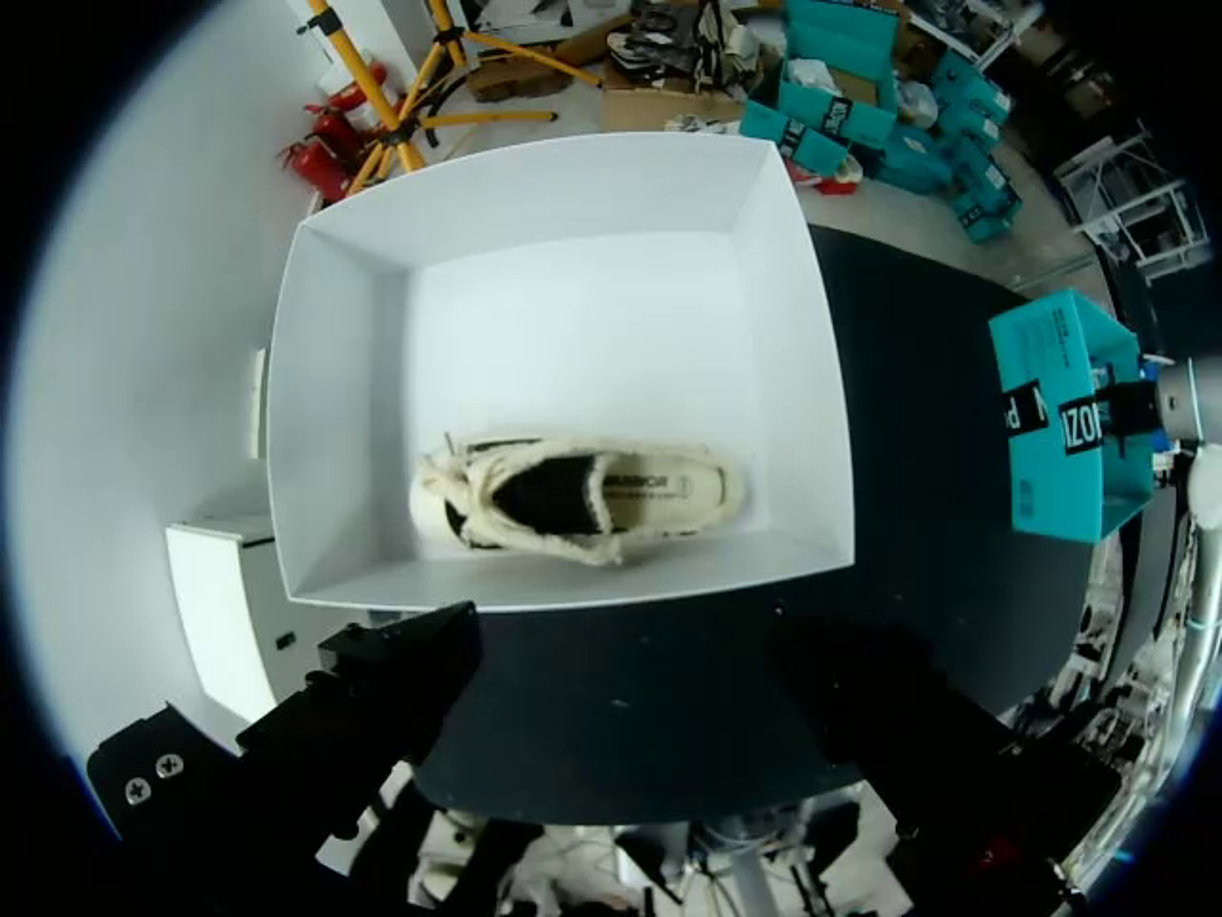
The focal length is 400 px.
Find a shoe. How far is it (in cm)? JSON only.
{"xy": [575, 497], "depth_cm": 27.8}
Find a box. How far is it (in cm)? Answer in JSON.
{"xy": [613, 285], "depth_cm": 33.9}
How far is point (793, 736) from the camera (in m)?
0.346
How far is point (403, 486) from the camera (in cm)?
34.1
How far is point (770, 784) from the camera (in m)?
0.347
